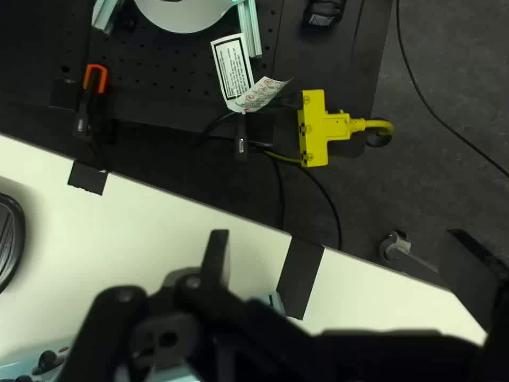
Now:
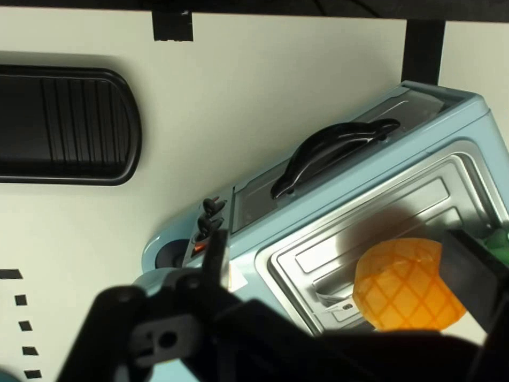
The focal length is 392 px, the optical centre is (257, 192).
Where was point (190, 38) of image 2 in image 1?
[100, 193]
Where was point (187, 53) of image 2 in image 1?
[93, 204]
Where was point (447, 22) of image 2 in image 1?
[325, 251]
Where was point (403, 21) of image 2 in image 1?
[289, 237]
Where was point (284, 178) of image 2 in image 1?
hidden
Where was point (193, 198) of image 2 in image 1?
[51, 338]
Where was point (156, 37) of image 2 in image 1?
[69, 182]
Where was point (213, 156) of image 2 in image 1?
[85, 302]
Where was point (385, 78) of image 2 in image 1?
[264, 281]
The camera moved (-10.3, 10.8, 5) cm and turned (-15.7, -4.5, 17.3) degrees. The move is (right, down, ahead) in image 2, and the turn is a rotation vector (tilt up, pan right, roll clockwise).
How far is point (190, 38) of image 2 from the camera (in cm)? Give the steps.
In image 1: (100, 193)
Lens distortion: small
With the camera's turn undone = (100, 193) rotated by (15.7, 4.5, -17.3) degrees = (123, 129)
Parallax in y = 129 − 38 = 91 px
Pixels from centre = 129 − 192 = -63 px
Depth = (focal length × move down − pixels from centre × move ahead) ÷ parallax = (392 × 10.8 − (-63) × 5) ÷ 91 = (4233.6 − (-315)) ÷ 91 = 4548.6 ÷ 91 = 50.0 cm
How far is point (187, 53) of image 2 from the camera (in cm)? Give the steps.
In image 1: (93, 204)
Lens distortion: small
With the camera's turn undone = (93, 204) rotated by (15.7, 4.5, -17.3) degrees = (121, 141)
Parallax in y = 141 − 53 = 88 px
Pixels from centre = 141 − 192 = -51 px
Depth = (focal length × move down − pixels from centre × move ahead) ÷ parallax = (392 × 10.8 − (-51) × 5) ÷ 88 = (4233.6 − (-255)) ÷ 88 = 4488.6 ÷ 88 = 51.0 cm
